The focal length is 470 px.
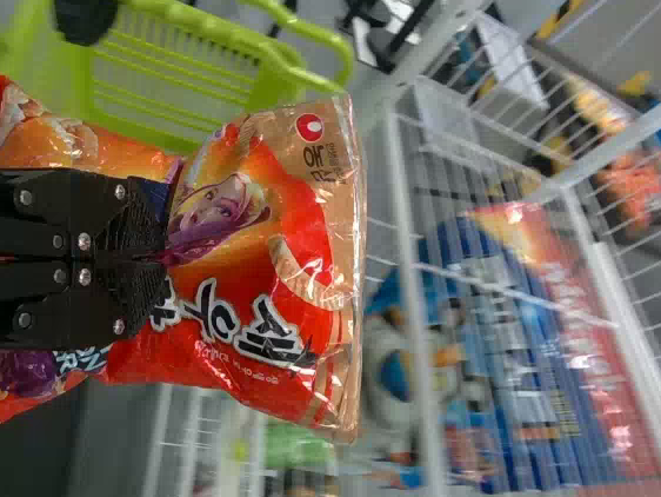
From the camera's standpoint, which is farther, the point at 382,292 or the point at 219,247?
the point at 382,292

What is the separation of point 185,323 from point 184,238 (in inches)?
1.40

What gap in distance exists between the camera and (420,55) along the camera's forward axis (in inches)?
15.48

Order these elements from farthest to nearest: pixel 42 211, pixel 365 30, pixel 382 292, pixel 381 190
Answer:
pixel 365 30
pixel 381 190
pixel 382 292
pixel 42 211

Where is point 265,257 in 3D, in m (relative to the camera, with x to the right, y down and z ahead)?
(-0.026, 0.004, 0.182)

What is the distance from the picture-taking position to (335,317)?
18.9 centimetres

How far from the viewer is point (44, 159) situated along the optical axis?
0.664ft

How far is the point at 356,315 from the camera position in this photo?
19.6cm

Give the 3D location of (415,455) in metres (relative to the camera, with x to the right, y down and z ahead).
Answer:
(0.087, 0.212, 0.472)

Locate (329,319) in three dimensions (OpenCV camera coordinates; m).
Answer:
(0.000, 0.029, 0.187)

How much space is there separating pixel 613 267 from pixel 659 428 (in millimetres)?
155

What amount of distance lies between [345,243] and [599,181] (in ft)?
3.436

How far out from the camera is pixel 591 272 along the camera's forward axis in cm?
47.5

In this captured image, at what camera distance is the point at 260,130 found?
219 millimetres

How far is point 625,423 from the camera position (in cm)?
40.2

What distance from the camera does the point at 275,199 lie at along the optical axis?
198mm

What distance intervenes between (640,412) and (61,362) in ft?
1.480

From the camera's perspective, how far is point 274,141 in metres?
0.215

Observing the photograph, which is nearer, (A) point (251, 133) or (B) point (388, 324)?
(A) point (251, 133)

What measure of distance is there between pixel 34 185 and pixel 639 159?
1399 mm

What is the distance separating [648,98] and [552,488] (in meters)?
1.698

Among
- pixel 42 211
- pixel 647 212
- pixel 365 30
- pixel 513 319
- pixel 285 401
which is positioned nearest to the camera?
pixel 42 211

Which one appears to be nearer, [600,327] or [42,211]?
[42,211]
